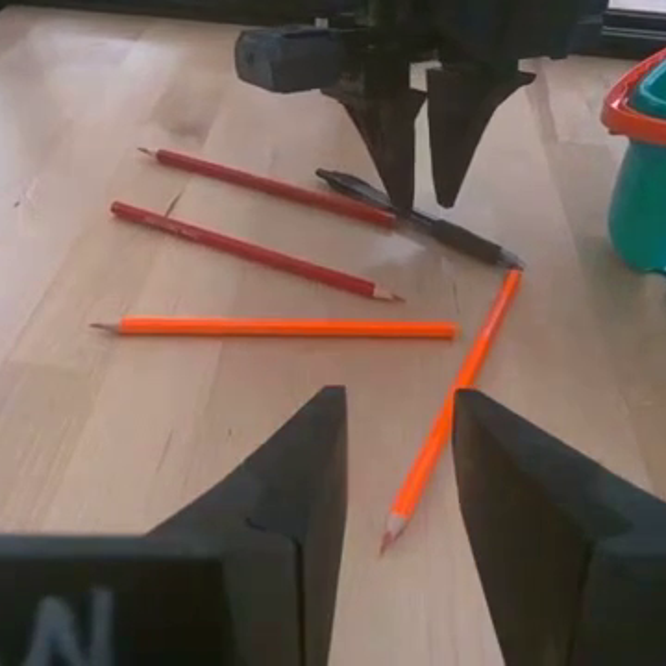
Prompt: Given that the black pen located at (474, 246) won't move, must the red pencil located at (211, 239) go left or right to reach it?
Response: Right

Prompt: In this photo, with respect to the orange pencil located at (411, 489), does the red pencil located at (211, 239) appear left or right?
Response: Left

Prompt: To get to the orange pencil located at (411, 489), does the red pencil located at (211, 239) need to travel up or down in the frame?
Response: Down

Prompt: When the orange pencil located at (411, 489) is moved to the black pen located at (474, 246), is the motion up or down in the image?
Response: Up

